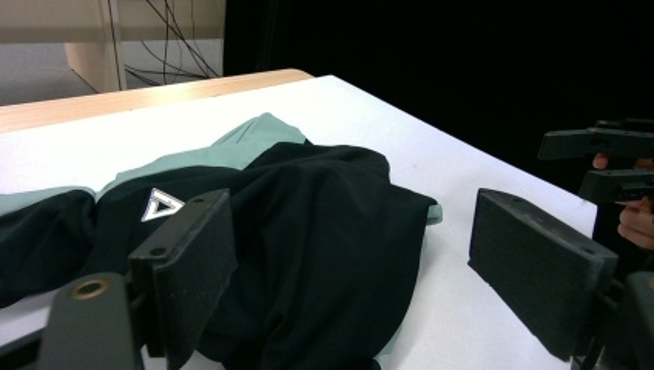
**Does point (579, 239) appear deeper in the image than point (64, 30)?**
No

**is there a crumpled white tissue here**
No

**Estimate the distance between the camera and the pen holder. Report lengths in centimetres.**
Not in this picture

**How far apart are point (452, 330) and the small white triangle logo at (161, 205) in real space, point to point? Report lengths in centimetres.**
23.7cm

